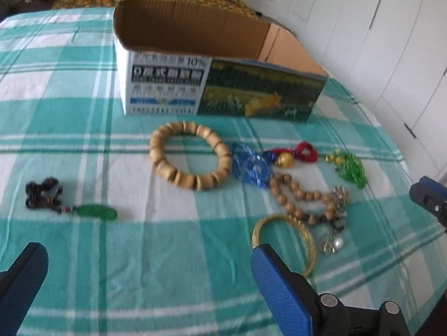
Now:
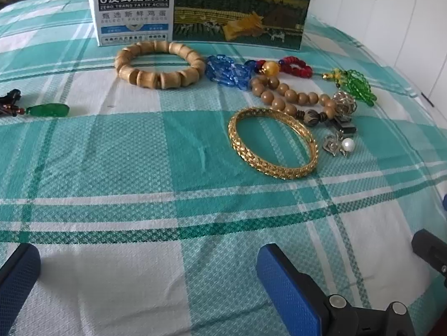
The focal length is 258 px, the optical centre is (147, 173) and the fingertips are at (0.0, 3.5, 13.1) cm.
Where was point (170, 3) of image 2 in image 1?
[202, 82]
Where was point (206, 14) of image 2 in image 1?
[232, 93]
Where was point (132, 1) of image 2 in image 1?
[166, 76]
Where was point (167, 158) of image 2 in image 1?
[207, 272]
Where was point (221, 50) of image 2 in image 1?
[240, 130]
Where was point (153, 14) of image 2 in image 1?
[184, 91]
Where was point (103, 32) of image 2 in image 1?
[132, 102]
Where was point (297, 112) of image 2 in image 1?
[304, 216]
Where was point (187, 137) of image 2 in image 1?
[220, 250]
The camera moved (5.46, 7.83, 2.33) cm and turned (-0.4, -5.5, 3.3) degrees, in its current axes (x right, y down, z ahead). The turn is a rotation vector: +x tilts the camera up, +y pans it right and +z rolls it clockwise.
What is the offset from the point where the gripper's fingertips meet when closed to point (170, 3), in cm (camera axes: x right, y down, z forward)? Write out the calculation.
Same point in image 1: (202, 82)
Lens distortion: too large to triangulate
Depth ≈ 23.4 cm
Right of the camera ≈ 2.5 cm
Down from the camera ≈ -18.3 cm
Offset = (right, down, depth) - fingertips = (2.5, -18.3, 23.4) - (0.0, 3.5, 13.1) = (2.5, -21.8, 10.3) cm
Between the fingers? no
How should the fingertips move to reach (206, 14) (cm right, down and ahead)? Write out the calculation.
Same point in image 1: (232, 93)
Lens distortion: too large to triangulate
Depth ≈ 24.6 cm
Right of the camera ≈ 6.6 cm
Down from the camera ≈ -18.0 cm
Offset = (right, down, depth) - fingertips = (6.6, -18.0, 24.6) - (0.0, 3.5, 13.1) = (6.6, -21.5, 11.5) cm
Between the fingers? no
